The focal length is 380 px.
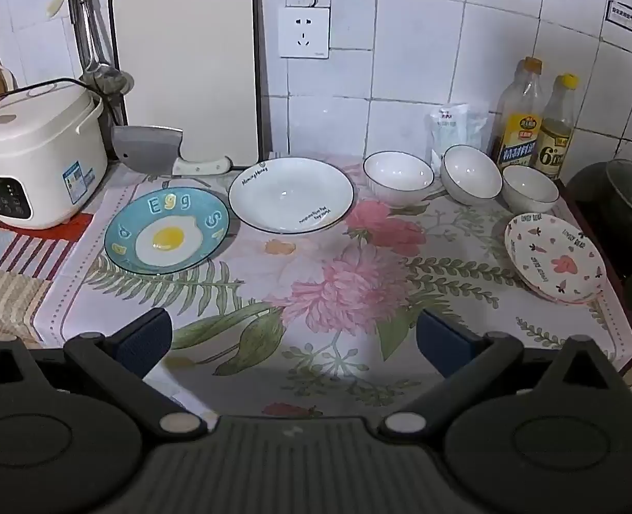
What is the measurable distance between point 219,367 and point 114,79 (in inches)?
21.00

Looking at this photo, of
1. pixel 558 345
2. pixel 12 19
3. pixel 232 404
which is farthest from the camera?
pixel 12 19

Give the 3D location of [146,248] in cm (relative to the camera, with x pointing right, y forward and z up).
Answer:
(-26.1, 55.7, 1.0)

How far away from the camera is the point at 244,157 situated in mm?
693

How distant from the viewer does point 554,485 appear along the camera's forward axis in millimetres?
43

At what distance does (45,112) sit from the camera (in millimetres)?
476

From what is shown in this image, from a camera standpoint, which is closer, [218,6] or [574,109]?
[218,6]

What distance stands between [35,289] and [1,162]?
0.698 feet

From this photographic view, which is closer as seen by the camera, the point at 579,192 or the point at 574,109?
the point at 574,109

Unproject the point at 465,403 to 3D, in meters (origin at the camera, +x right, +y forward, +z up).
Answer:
(0.030, 0.070, -0.030)

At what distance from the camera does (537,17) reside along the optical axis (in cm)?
50.5

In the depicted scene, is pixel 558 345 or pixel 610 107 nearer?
pixel 558 345

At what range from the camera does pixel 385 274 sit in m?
0.543

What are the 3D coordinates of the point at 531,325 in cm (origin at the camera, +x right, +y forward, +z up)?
(30.4, 48.0, -10.2)

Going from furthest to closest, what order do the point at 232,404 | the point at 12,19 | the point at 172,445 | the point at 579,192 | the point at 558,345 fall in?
the point at 579,192
the point at 12,19
the point at 558,345
the point at 232,404
the point at 172,445

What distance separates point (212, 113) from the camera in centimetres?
64.4

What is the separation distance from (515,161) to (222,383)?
2.087 ft

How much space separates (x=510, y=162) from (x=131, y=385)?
75.0 cm

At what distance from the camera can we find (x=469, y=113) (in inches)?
25.27

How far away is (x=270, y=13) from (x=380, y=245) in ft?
1.391

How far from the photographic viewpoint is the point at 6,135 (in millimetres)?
431

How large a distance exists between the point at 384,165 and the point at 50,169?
0.572 m

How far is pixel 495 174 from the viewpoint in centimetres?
63.5
